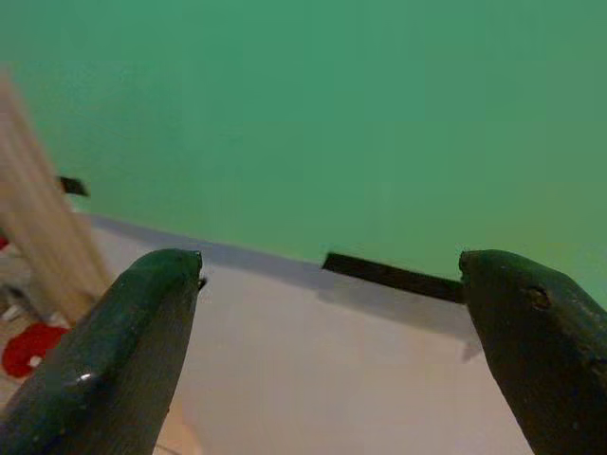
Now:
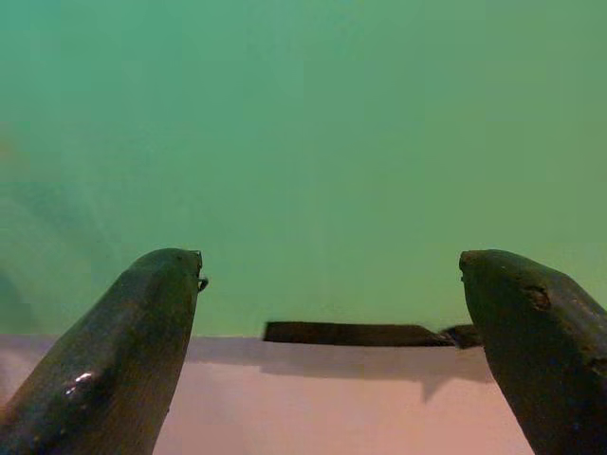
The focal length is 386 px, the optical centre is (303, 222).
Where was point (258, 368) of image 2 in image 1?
[315, 294]
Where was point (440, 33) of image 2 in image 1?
out of view
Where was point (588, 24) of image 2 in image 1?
out of view
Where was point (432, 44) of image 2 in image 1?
out of view
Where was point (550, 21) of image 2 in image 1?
out of view
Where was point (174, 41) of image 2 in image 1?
out of view
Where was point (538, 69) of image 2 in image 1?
out of view
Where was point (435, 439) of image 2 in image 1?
[474, 400]
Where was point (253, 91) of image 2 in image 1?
out of view
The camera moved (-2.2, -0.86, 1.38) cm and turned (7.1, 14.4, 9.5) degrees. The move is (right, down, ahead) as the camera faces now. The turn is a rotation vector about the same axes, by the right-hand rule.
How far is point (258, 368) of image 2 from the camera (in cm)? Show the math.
Same point in image 1: (315, 294)
Lens distortion: small
Without the rotation = (315, 294) rotated by (-7.1, -14.4, -9.5) degrees = (232, 352)
Parallax in x = 232 − 258 = -26 px
Pixels from centre = 232 − 303 = -71 px
Depth = (focal length × move right − pixels from centre × move ahead) ÷ parallax = (386 × (-2.2) − (-71) × 1.38) ÷ (-26) = (-849.2 − (-97.98)) ÷ (-26) = -751.22 ÷ (-26) = 28.9 cm
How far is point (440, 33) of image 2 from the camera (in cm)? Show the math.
Same point in image 1: out of view, so can't triangulate
Estimated depth ≈ 16.9 cm
